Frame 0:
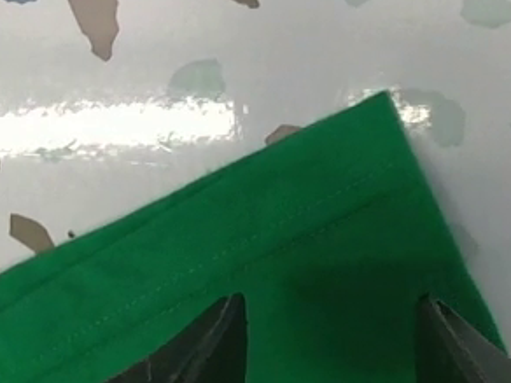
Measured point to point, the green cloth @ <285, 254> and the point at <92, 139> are 55 mm apart.
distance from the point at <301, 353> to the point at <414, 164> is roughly 53 mm
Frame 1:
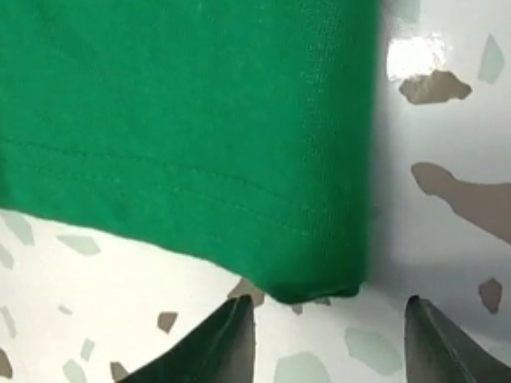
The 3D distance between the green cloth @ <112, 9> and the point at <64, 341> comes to 119 mm.
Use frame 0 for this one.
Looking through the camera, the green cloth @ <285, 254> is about 163 mm away.
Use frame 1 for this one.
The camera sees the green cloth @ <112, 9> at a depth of 153 mm.
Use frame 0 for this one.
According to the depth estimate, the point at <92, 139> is 173 mm from the camera.
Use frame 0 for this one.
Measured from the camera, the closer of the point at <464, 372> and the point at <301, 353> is the point at <464, 372>.
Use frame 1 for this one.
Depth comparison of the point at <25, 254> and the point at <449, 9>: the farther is the point at <25, 254>.
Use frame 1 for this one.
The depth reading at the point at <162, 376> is 97 mm.
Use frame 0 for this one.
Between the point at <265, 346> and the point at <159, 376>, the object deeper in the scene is the point at <265, 346>.
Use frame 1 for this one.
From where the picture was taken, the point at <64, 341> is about 227 mm away.
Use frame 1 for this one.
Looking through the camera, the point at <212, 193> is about 157 mm away.
